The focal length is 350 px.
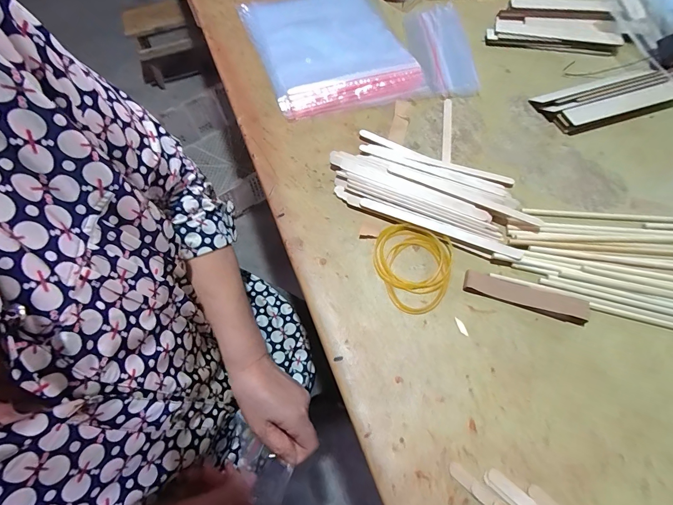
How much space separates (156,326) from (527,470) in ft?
0.996

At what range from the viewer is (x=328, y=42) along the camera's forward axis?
485 mm

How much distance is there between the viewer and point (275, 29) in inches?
19.82

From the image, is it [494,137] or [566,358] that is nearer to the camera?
[566,358]

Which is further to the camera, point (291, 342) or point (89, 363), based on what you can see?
point (291, 342)

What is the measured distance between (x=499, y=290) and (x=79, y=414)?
0.336m

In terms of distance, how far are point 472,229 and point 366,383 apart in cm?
17.3

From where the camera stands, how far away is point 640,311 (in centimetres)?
30.0

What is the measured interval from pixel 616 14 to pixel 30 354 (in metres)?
0.744

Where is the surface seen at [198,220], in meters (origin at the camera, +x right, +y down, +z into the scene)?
(-0.150, -0.035, 0.375)

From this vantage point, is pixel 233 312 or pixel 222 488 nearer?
pixel 222 488

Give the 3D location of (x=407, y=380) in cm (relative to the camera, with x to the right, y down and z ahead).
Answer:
(5.7, 10.2, 27.6)

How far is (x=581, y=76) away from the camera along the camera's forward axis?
44.4 centimetres

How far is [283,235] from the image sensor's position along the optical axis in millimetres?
340

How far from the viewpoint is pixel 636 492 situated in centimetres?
24.1

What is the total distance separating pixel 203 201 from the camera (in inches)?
15.08

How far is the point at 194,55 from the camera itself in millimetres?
1533

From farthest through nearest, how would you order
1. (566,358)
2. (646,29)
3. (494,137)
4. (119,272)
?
(646,29)
(494,137)
(566,358)
(119,272)

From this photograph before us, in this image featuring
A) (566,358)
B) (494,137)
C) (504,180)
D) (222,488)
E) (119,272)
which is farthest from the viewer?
(494,137)

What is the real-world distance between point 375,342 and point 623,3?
1.945ft

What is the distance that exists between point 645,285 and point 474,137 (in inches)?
8.65

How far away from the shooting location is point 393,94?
43.1 centimetres

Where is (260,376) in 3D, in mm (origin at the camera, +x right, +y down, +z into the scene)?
(-82, 134, 375)
